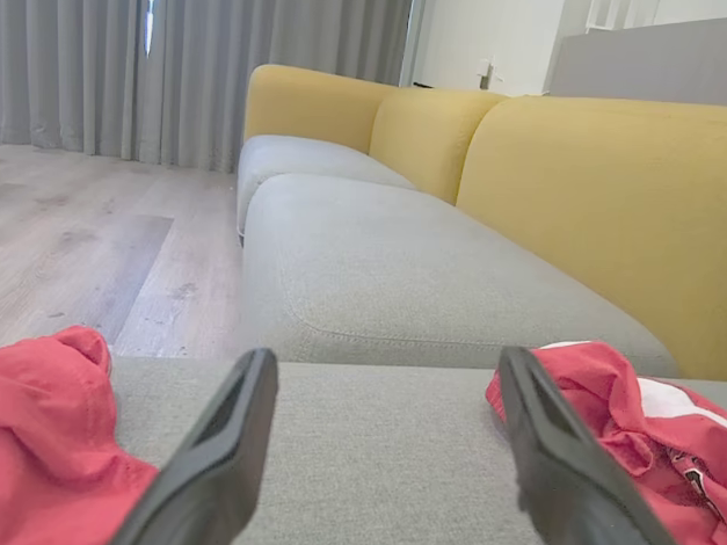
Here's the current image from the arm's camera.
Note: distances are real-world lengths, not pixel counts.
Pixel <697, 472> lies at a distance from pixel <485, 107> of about 63.0 inches.
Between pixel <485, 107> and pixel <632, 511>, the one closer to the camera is pixel <632, 511>.
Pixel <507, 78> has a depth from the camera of 86.3 inches.
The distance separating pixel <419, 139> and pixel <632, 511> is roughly 83.2 inches.
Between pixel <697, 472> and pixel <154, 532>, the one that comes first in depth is pixel <154, 532>.
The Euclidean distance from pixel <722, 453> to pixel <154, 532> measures 12.1 inches.
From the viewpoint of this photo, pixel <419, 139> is 83.1 inches away.
